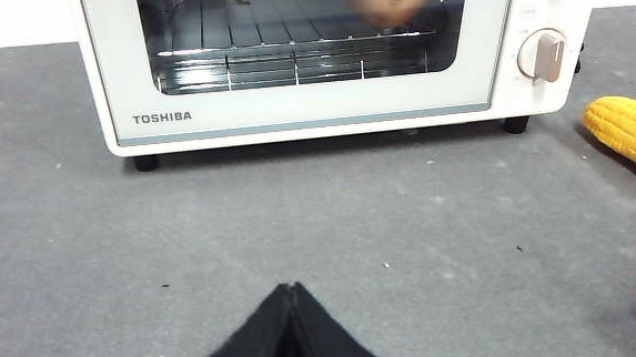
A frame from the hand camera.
What is the remaining forward travel for the fingers to reach the yellow corn cob located at (x=609, y=116) in centimetres? Roughly is fine.

about 29 centimeters

For the next grasp on the yellow corn cob located at (x=609, y=116), shift left or shift right?

right

